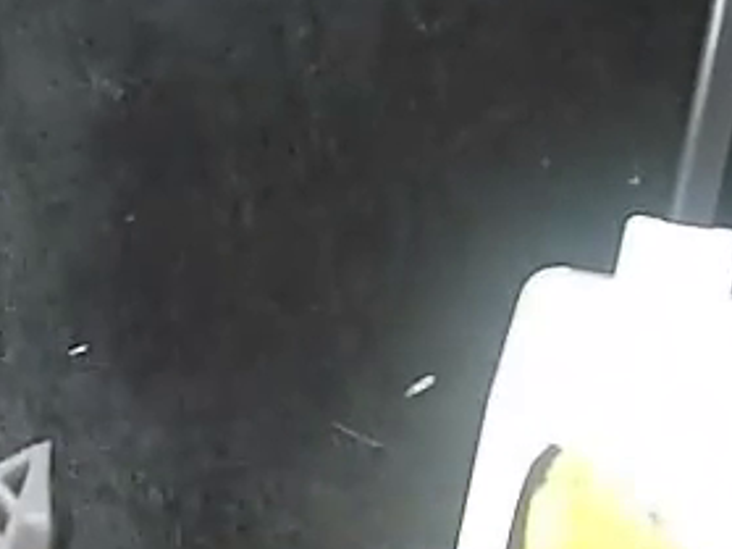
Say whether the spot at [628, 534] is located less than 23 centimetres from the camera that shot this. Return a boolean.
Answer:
true
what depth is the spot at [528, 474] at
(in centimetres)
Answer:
approximately 13.9 centimetres
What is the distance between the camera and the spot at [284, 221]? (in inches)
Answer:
approximately 5.3 inches
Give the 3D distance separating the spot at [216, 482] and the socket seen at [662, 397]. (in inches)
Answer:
approximately 2.0 inches
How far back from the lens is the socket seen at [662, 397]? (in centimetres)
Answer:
approximately 13.9 centimetres
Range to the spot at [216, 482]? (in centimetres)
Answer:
approximately 14.0 centimetres
